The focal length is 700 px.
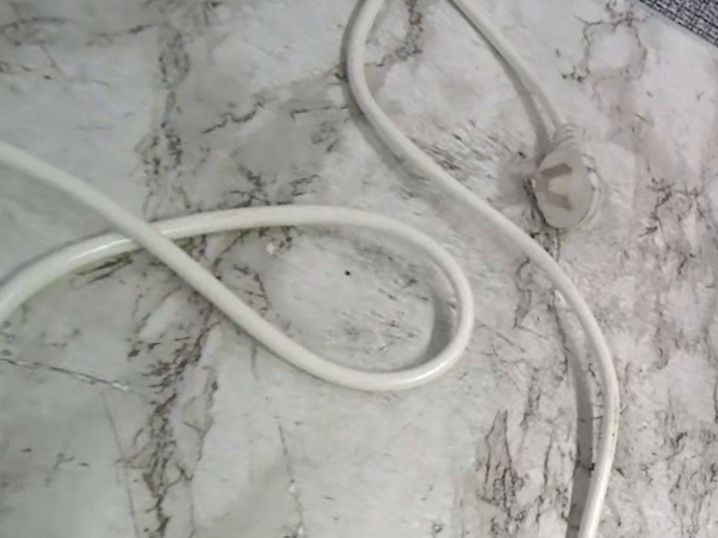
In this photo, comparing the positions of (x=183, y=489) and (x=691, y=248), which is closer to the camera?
(x=183, y=489)

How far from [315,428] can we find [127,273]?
0.081m

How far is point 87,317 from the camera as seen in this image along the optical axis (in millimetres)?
273

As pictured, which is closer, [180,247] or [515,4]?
[180,247]

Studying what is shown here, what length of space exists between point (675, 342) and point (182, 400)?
8.56 inches

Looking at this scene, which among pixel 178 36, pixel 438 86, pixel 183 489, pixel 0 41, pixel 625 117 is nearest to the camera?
pixel 183 489

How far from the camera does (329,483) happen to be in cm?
25.5

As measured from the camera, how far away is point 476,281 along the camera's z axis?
1.026ft

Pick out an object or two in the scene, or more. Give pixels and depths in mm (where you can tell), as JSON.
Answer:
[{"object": "cord", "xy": [588, 524]}, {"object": "white plug", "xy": [560, 195], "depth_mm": 327}]

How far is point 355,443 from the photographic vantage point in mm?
265

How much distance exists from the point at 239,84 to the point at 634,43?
23.9 cm

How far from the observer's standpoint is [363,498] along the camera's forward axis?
254 millimetres

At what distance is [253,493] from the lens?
0.250 metres

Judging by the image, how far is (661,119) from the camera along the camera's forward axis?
39.9cm

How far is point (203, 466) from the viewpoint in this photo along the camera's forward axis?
0.826ft

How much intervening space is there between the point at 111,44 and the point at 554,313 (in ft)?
0.657

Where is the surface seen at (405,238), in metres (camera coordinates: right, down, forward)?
(0.021, -0.011, 0.299)

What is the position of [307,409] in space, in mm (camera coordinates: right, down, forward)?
(-17, 49, 268)
